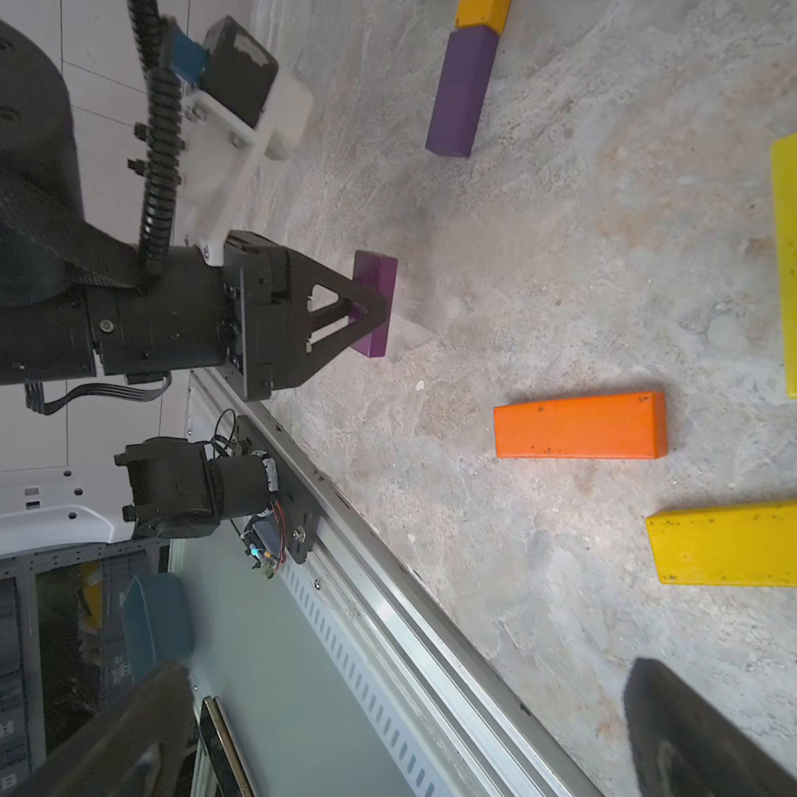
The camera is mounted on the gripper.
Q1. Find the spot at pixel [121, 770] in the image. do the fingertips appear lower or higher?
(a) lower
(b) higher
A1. b

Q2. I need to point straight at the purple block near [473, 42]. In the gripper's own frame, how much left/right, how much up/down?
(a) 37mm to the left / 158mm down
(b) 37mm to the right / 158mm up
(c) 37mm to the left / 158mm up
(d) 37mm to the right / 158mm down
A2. b

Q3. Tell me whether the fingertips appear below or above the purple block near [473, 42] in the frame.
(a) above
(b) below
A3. b

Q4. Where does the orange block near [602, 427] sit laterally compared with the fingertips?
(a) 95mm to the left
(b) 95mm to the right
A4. b

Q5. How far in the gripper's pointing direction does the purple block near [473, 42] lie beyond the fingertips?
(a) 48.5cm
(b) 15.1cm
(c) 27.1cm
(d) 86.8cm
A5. c

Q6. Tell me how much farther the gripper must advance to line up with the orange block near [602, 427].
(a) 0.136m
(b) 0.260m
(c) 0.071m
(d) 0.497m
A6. a

